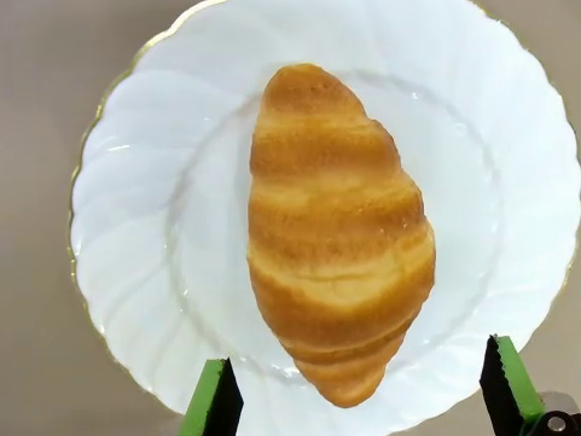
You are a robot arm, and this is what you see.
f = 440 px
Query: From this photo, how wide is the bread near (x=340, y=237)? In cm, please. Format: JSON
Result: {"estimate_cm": 6.6}
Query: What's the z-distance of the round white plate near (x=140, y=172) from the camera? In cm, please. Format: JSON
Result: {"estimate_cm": 14.8}
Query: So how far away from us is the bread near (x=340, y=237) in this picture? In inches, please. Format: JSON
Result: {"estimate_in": 5.3}
